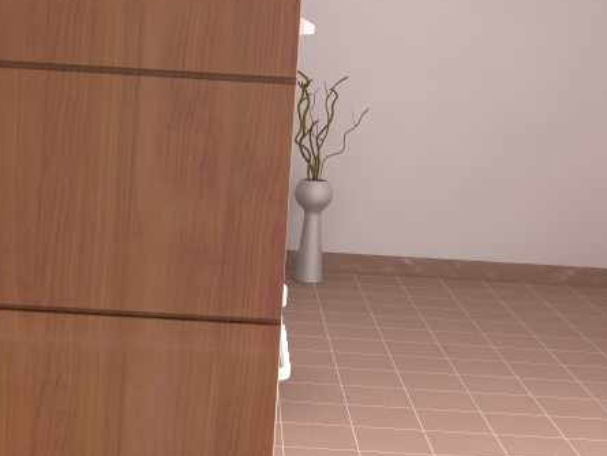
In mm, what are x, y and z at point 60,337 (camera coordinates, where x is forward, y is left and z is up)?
(2001, 403, -182)

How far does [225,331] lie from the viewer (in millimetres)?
2010

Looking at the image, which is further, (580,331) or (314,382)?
(580,331)

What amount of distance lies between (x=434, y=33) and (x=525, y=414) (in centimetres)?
286

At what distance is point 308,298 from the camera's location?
6.02 m

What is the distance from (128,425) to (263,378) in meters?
0.24

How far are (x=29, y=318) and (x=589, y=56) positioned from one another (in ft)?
17.2

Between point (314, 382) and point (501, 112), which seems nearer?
point (314, 382)

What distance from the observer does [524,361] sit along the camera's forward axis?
5.10 metres

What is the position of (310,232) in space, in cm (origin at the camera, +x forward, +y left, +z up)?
(638, -3, -2)

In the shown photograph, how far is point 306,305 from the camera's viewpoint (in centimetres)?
587

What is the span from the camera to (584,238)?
6853mm

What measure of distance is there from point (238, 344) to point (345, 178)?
4761mm

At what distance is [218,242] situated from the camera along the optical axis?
1.99m

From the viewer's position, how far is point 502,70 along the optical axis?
6683mm

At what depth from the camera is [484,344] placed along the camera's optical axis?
17.5ft

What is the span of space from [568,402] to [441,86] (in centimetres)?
258

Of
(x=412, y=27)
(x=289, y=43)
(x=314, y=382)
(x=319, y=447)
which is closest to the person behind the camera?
(x=289, y=43)

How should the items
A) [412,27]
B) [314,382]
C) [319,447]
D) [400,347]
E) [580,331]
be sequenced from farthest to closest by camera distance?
[412,27] → [580,331] → [400,347] → [314,382] → [319,447]

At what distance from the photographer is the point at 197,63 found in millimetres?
1940

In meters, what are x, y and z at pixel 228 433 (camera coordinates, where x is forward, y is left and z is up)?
(2.04, 0.13, -0.34)

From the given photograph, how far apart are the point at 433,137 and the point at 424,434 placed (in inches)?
116

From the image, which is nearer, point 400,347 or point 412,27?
point 400,347
